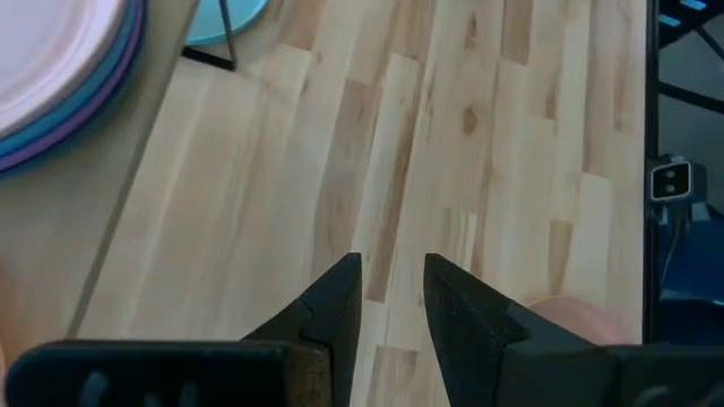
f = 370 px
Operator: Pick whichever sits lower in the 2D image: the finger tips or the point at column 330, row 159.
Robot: the finger tips
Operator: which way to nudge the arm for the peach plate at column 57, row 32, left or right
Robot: left
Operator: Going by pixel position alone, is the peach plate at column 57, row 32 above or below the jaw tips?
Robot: above
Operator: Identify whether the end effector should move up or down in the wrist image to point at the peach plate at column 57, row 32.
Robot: up
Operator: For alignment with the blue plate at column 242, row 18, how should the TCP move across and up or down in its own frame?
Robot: 14.2 cm left, 11.2 cm up
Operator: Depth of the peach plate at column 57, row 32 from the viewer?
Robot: approximately 17.2 cm
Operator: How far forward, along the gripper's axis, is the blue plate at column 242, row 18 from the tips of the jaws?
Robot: approximately 34.0 cm
